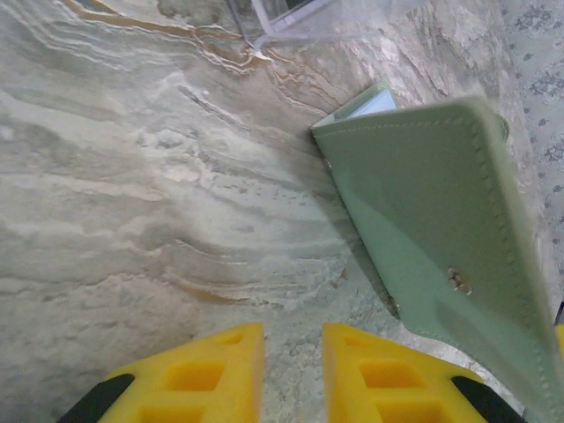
Q1. Looking at this photo, what's the depth of the surface at (196, 182)? Reply in plain English.
A1. The camera depth at the surface at (196, 182) is 103 millimetres.

Q2. Is the surface at (451, 293) further back in the scene than the surface at (549, 391)?
A2. Yes

Q3. Determine whether the surface at (77, 162) is located at a distance greater than 40 millimetres from the camera.
A3. Yes

